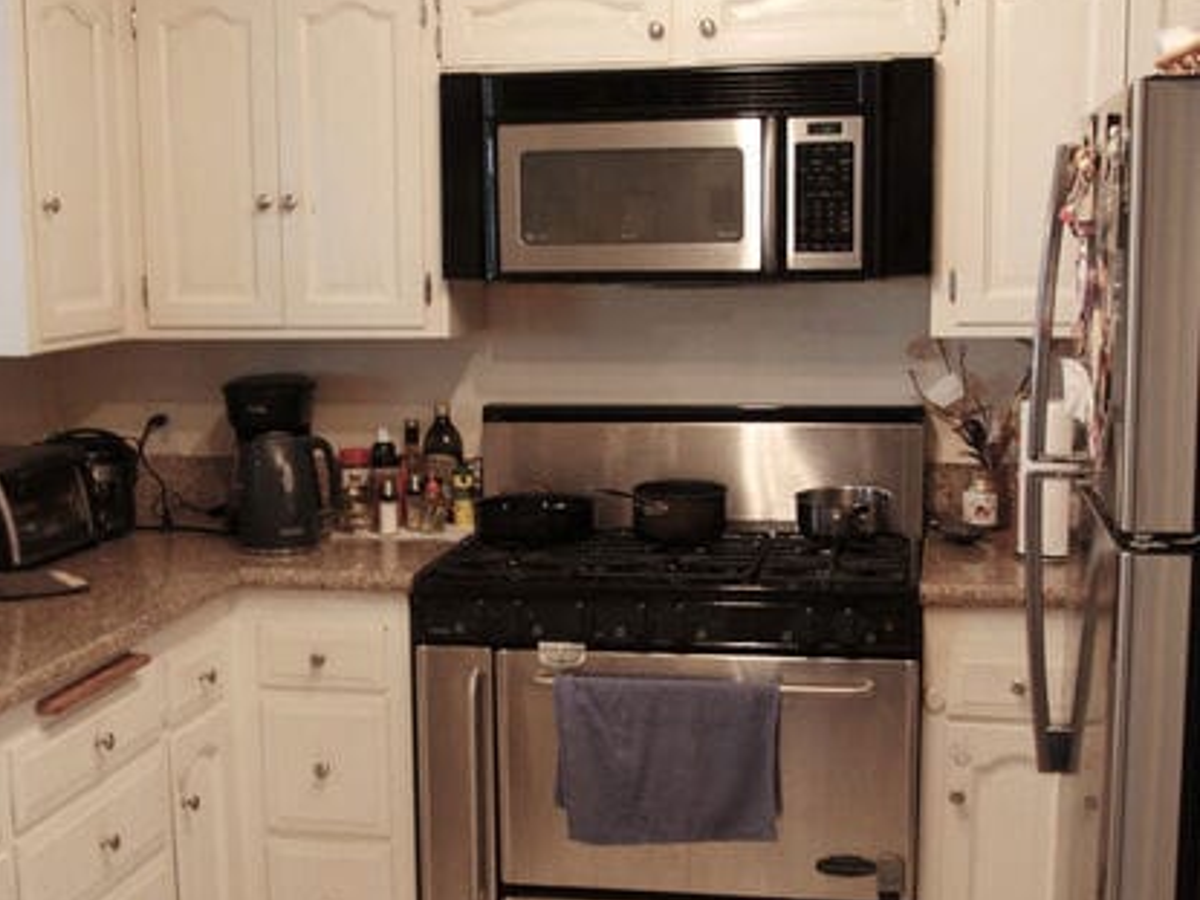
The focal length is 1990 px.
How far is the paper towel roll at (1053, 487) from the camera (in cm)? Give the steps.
Edge pixels: (1052, 398), (1049, 560)
True size: about 28.8 cm
Apparent size = sqrt((1052 - 1049)^2 + (560 - 398)^2) = 162 px
Depth = focal length * true size / apparent size = 1990 * 28.8 / 162 = 353.8 cm
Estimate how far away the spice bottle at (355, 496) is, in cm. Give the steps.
Edge pixels: (357, 447), (357, 535)
True size: about 18.5 cm
Apparent size = 535 - 447 = 88 px
Depth = focal length * true size / apparent size = 1990 * 18.5 / 88 = 418.4 cm
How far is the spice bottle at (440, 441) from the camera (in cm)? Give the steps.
Edge pixels: (447, 406), (447, 485)
True size: about 16.5 cm
Apparent size = 485 - 406 = 79 px
Depth = focal length * true size / apparent size = 1990 * 16.5 / 79 = 415.6 cm
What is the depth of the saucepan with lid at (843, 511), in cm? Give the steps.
Edge pixels: (795, 516), (891, 513)
True size: about 18.3 cm
Apparent size = sqrt((891 - 795)^2 + (516 - 513)^2) = 96 px
Depth = focal length * true size / apparent size = 1990 * 18.3 / 96 = 379.3 cm
